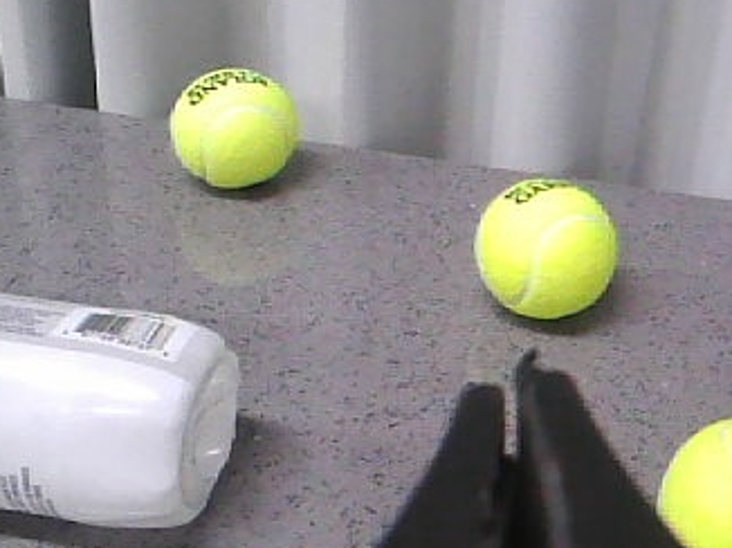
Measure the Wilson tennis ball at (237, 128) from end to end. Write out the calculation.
True span ≈ 6.7 cm
Endpoints: (171, 128), (297, 128)
Span in the image = 297 − 171 = 126 px
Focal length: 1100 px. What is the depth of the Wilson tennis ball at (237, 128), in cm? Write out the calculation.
Distance from the camera = focal length × true span / span in the image = 1100 × 6.7 / 126 = 58.5 cm
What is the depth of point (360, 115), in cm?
67.8
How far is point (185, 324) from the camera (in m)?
0.392
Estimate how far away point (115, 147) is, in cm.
66.4
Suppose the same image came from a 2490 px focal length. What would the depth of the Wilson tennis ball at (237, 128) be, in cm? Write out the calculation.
Distance from the camera = focal length × true span / span in the image = 2490 × 6.7 / 126 = 132.4 cm
